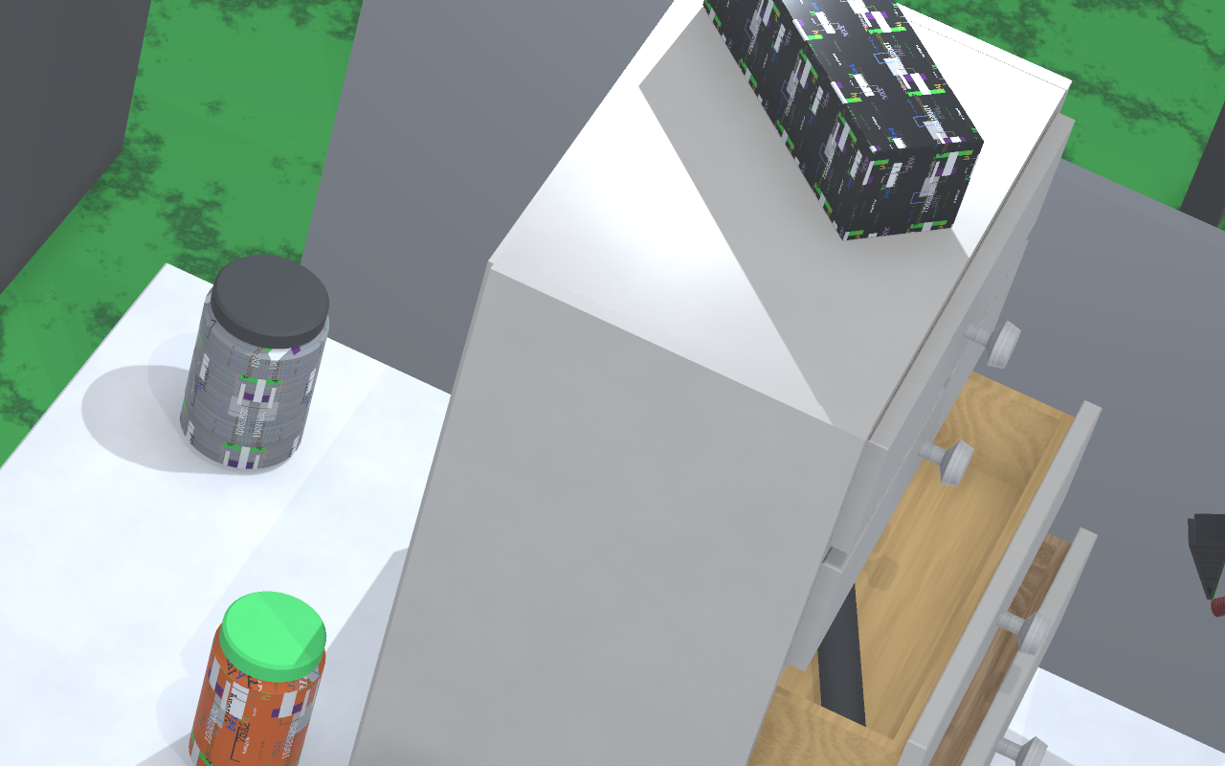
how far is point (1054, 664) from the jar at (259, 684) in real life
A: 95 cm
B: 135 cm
A: 95 cm
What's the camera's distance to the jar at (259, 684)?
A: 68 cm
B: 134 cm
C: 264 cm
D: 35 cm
C: 264 cm
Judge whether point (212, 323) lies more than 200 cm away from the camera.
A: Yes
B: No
A: Yes
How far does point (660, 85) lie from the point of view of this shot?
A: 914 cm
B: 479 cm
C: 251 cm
C: 251 cm
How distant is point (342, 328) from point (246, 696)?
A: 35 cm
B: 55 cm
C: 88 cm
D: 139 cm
C: 88 cm
